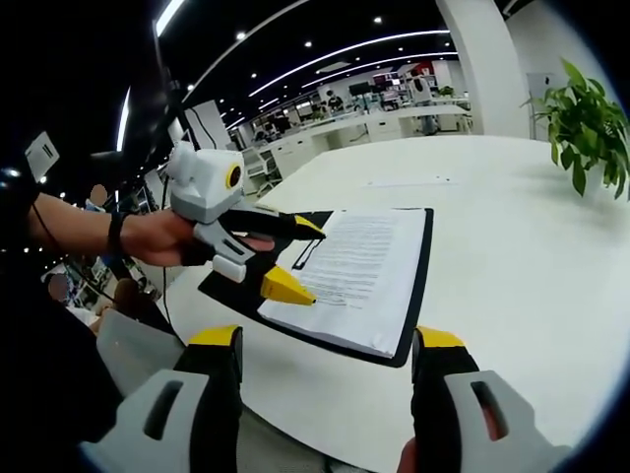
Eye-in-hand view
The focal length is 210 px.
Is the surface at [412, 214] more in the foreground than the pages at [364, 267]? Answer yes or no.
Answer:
no
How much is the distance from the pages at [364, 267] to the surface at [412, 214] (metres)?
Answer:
Best guess: 0.165 metres.
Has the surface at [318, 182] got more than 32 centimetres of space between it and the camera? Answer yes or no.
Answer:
yes
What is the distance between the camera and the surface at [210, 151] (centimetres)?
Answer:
Around 17.5 centimetres.
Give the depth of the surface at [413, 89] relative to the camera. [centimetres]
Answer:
Roughly 313.3 centimetres.
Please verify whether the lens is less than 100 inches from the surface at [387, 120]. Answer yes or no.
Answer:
yes
